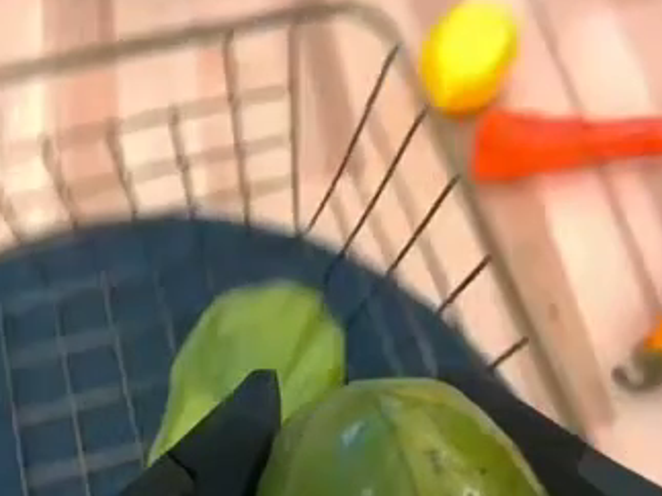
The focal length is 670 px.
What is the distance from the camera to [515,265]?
0.351 m

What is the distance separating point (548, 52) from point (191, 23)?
21.8cm

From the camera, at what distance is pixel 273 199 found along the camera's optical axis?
1.167 ft

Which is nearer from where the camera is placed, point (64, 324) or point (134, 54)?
point (64, 324)

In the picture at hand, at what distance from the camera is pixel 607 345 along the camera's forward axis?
334mm

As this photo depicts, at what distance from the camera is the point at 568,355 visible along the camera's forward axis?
33.0 centimetres

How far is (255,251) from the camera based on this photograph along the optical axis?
34.0cm

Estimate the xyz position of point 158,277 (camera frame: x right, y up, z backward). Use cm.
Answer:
(-8.7, -1.5, -32.8)

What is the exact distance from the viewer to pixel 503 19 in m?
0.374

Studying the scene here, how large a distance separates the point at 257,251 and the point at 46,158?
0.129m

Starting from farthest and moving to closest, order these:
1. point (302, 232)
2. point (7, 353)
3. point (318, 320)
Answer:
1. point (302, 232)
2. point (7, 353)
3. point (318, 320)

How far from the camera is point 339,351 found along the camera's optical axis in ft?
0.910

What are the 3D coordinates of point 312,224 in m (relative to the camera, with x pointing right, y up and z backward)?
(-0.010, 0.012, -0.348)

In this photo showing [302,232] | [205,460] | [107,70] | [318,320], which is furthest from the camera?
[107,70]

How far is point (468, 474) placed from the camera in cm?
6.4

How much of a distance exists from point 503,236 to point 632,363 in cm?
8.9

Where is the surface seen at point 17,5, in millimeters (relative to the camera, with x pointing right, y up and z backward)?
(-194, 150, -405)

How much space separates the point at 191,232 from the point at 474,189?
154 mm

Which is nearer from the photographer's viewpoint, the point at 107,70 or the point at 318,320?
the point at 318,320

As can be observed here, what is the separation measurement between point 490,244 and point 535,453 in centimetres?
28.3

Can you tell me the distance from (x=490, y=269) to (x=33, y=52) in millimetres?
292

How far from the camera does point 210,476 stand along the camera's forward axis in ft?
0.220

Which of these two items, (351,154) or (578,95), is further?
(578,95)
